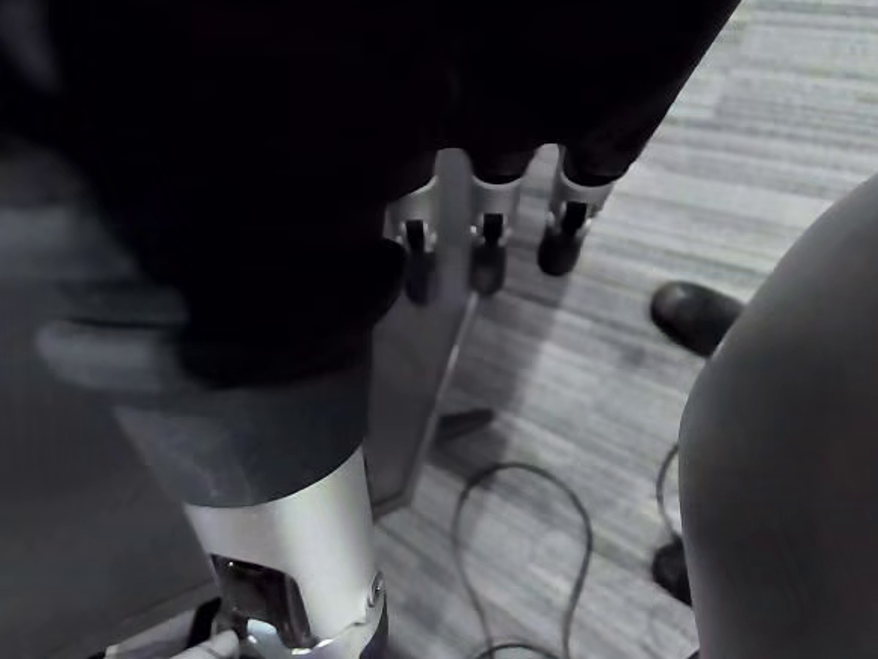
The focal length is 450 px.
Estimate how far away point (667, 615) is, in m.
0.548
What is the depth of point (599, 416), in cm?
58.2
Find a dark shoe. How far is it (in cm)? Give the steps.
Position in the image: (692, 315)
Edges: (677, 344), (705, 287)
Size in the image = sqrt((705 - 677)^2 + (344 - 287)^2) = 64 px
Physical size: about 7.3 cm
Depth = focal length * physical size / size in the image = 450 * 7.3 / 64 = 51.3 cm
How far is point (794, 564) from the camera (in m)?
0.112
